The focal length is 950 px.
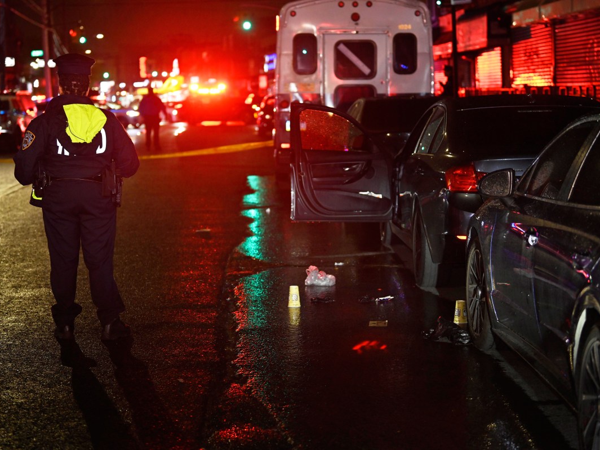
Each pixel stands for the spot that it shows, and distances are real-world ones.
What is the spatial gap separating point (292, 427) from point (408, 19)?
475 inches

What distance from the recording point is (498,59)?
1118 inches

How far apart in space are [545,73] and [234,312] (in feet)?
62.6

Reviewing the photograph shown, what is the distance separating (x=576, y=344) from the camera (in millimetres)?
4035

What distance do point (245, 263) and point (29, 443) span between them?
510 centimetres

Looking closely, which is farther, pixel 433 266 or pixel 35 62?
pixel 35 62

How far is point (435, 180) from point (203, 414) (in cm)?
348

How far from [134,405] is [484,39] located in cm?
2346

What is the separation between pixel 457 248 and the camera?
7583 mm

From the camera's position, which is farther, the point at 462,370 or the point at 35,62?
the point at 35,62

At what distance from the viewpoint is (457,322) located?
22.5 ft

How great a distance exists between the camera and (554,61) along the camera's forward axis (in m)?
23.8

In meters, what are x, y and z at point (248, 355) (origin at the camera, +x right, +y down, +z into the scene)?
(-0.33, 0.84, 6.15)

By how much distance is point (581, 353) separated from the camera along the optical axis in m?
3.98

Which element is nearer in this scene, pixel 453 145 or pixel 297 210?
pixel 453 145

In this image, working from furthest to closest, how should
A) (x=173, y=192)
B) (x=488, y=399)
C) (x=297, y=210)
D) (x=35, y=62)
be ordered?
(x=35, y=62) → (x=173, y=192) → (x=297, y=210) → (x=488, y=399)

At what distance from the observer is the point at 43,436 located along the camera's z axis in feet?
15.3

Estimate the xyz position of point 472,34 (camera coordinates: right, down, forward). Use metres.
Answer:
(5.08, -5.61, 28.10)

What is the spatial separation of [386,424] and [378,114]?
850cm

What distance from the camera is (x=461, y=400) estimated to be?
5131 millimetres

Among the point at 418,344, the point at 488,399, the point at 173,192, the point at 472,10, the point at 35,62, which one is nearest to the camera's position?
the point at 488,399

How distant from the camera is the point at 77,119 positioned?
20.5 feet

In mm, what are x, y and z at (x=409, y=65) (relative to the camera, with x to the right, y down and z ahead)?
(1854, -2700, 16091)
